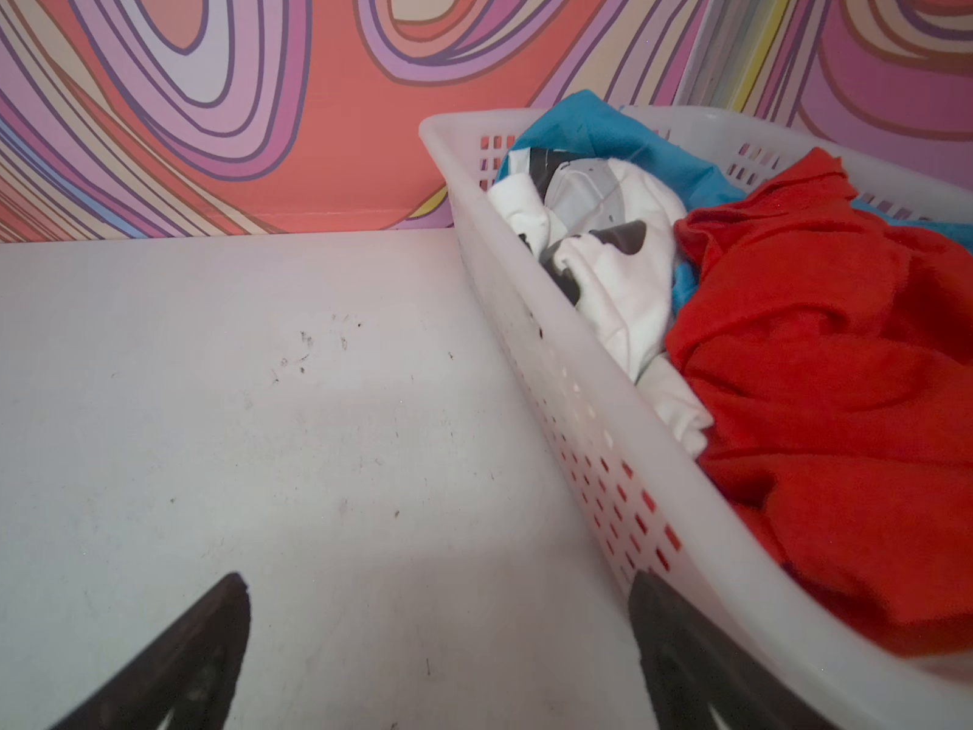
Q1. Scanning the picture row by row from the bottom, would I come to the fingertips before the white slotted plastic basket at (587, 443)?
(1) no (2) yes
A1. (2) yes

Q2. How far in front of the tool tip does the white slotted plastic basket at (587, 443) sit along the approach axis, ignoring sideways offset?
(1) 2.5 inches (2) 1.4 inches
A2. (1) 2.5 inches

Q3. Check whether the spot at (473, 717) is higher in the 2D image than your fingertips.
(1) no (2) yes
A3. (1) no

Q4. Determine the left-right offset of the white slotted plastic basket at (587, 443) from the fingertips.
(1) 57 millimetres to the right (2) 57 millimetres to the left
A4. (1) 57 millimetres to the right

